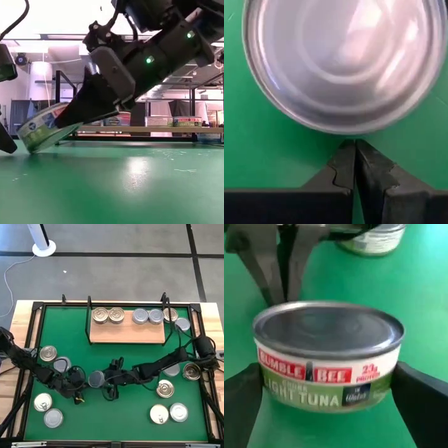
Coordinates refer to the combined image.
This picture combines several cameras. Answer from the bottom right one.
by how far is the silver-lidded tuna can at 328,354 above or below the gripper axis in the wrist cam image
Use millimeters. up: 20
